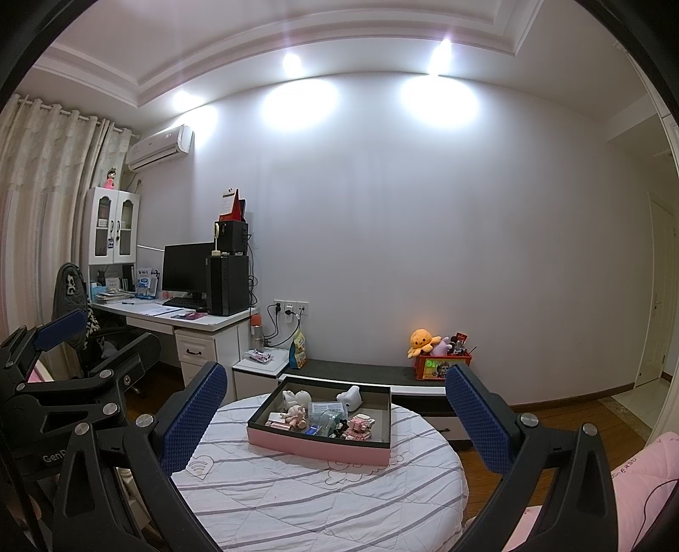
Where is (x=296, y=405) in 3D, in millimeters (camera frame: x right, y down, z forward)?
(-85, 263, 559)

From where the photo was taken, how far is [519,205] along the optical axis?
1.387m

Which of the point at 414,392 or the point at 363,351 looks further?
the point at 363,351

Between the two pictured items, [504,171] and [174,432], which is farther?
[504,171]

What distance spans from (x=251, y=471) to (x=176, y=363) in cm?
217.1

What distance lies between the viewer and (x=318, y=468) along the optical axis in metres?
0.394

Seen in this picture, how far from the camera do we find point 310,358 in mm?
1747

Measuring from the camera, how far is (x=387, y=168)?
5.061 feet

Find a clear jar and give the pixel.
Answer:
(328, 421)

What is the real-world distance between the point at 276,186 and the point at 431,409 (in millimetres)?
1713

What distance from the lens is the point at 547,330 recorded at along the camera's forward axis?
55.28 inches

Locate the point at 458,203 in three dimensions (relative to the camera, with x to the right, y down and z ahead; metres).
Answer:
(0.795, -0.558, 1.477)

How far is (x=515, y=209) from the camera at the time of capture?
139.5 cm

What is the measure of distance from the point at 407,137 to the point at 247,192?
1.196 metres

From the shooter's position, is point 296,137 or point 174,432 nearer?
point 174,432

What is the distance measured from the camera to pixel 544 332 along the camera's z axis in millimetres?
1411

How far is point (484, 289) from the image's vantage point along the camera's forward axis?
4.885ft

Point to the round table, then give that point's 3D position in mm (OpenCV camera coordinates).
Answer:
(297, 500), at (-57, 328, 308)

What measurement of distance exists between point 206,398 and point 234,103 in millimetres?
2443
